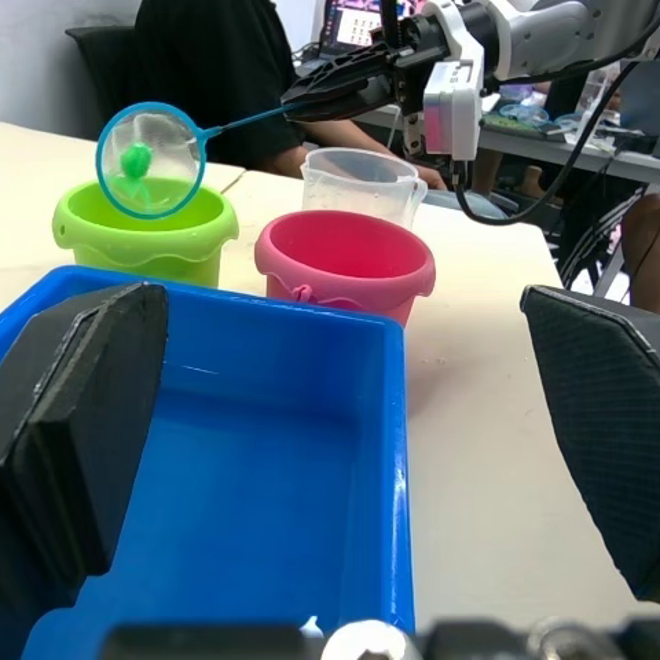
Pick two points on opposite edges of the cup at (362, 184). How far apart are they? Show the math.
True span ≈ 10.5 cm
Edges: (303, 174), (423, 196)
Span in pixels = √((423 - 303)² + (196 - 174)²) = 122 px
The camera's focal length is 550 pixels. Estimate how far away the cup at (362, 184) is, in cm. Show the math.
Distance from the camera = focal length · true span / span in pixels = 550 · 10.5 / 122 = 47.3 cm
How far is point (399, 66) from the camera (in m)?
0.34
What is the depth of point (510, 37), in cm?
35.3
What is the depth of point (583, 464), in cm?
8.1
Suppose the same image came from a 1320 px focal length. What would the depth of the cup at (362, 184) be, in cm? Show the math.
Distance from the camera = focal length · true span / span in pixels = 1320 · 10.5 / 122 = 113.6 cm
